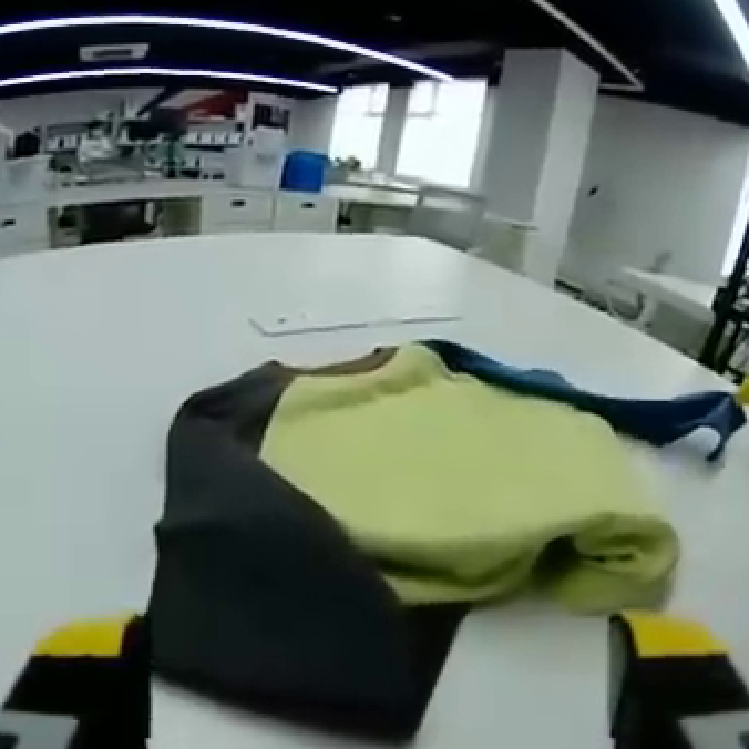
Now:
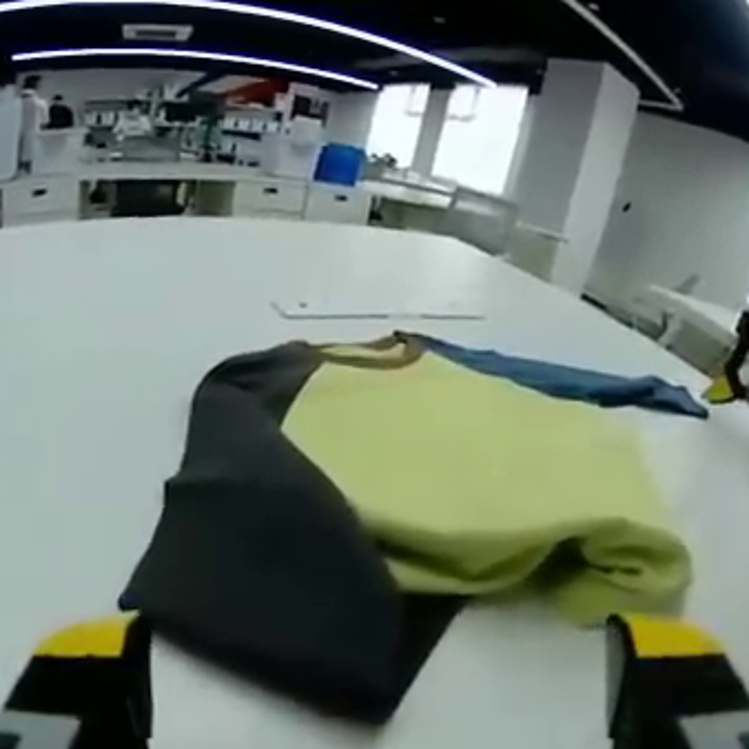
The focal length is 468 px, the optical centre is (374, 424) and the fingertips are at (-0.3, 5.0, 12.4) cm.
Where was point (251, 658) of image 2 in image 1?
[258, 694]
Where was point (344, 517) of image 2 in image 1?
[335, 539]
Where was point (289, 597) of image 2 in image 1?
[293, 624]
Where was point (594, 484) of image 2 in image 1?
[579, 479]
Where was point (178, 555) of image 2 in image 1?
[174, 598]
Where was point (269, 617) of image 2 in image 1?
[275, 647]
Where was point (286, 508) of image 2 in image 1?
[275, 537]
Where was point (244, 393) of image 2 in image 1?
[218, 424]
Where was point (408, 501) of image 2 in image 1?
[399, 516]
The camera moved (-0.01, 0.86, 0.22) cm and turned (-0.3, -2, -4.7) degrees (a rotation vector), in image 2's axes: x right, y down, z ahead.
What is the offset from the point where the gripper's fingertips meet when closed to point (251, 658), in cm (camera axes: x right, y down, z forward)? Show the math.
Same point in image 1: (258, 694)
Lens distortion: too large to triangulate
Depth by eye ≈ 15.8 cm
Right of the camera ≈ -4.7 cm
Down from the camera ≈ 9.0 cm
Offset = (right, down, depth) - fingertips = (-4.7, 9.0, 15.8) - (-0.3, 5.0, 12.4) = (-4.4, 4.0, 3.4) cm
Would the fingertips close on that exact spot? no
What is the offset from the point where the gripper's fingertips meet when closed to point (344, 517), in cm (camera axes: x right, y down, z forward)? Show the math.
Same point in image 1: (335, 539)
Lens distortion: too large to triangulate
Depth by eye ≈ 21.2 cm
Right of the camera = (x - centre x) · depth / focal length = (344 - 374) · 21.2 / 468 = -1.4 cm
Down from the camera = (y - centre y) · depth / focal length = (517 - 424) · 21.2 / 468 = 4.2 cm
Offset = (right, down, depth) - fingertips = (-1.4, 4.2, 21.2) - (-0.3, 5.0, 12.4) = (-1.1, -0.8, 8.8) cm
Would the fingertips close on that exact spot? no
